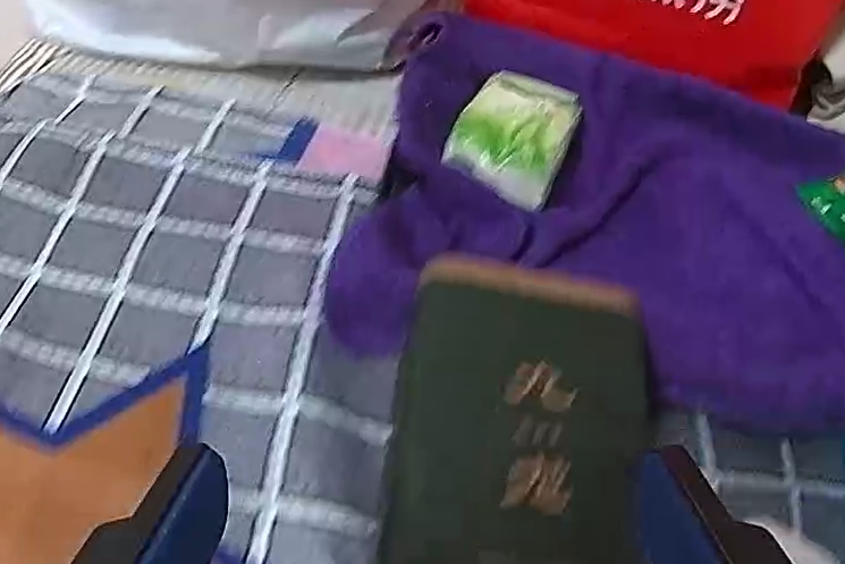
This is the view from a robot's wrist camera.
Of the statements the dark green book is nearer or the green tissue pack is nearer, regarding closeness to the lens, which one holds?

the dark green book is nearer

Would turning the camera left swing it toward or away from the purple towel at pixel (683, 213)?

away from

Sweeping your gaze up the frame from its lower edge, which would you notice first, the green tissue pack or the dark green book?

the dark green book

Is it correct to say that the dark green book sits nearer to the camera than the green tissue pack?

yes

